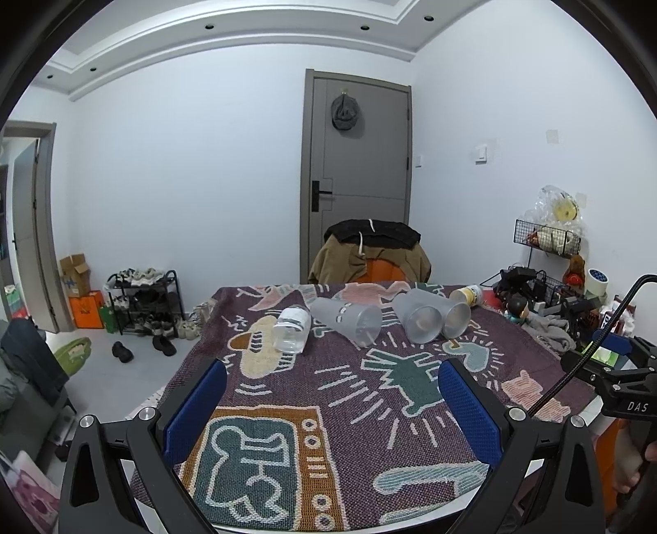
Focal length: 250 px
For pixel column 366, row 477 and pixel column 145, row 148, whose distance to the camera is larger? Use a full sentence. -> Between pixel column 366, row 477 and pixel column 145, row 148, the more distant from the lens is pixel column 145, row 148.
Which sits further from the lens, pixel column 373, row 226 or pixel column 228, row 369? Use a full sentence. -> Comparing pixel column 228, row 369 with pixel column 373, row 226, the object at greater depth is pixel column 373, row 226.
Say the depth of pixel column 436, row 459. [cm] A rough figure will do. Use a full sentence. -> Along the camera's viewing axis, pixel column 436, row 459 is 24 centimeters out.
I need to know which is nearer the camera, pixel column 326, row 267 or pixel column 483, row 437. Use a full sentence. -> Between pixel column 326, row 267 and pixel column 483, row 437, the lens is nearest to pixel column 483, row 437.
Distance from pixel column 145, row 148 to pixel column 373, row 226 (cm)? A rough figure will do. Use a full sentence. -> Pixel column 145, row 148 lies at a distance from pixel column 373, row 226 of about 184 centimeters.
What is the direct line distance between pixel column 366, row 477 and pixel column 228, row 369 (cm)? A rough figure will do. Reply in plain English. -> Straight-line distance, pixel column 366, row 477 to pixel column 228, row 369: 29 centimeters.
